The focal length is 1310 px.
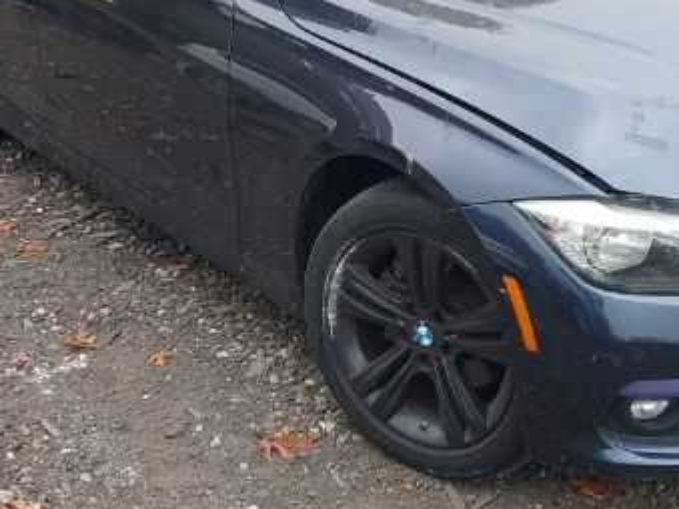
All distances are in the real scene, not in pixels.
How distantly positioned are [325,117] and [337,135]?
0.23 feet

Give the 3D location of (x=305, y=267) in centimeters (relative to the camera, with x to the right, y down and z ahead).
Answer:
(-9, 3, 366)

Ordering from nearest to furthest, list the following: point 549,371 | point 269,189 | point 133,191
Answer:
point 549,371
point 269,189
point 133,191

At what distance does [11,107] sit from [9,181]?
0.51 metres

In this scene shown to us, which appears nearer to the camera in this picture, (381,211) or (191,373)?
(381,211)

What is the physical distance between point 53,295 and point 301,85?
5.11 feet

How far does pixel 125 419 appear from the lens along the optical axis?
3.89 m

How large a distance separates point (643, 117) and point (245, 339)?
5.66 feet

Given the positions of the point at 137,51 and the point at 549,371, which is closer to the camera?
the point at 549,371

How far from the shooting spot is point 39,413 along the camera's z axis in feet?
12.9

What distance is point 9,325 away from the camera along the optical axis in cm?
444

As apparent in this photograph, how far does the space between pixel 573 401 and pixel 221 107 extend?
1.40 metres

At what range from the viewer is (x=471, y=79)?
123 inches

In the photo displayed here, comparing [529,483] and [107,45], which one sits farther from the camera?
[107,45]

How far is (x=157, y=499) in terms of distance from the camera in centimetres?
352

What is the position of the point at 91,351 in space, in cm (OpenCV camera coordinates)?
(-78, 30, 427)

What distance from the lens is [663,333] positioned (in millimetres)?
2833

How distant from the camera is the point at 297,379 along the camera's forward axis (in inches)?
157

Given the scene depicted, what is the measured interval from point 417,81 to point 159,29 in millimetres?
1096

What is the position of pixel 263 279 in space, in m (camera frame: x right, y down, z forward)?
(-0.22, 0.07, 3.85)

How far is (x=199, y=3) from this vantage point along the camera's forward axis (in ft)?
12.5

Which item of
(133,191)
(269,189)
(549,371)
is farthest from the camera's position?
(133,191)

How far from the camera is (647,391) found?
2.89m
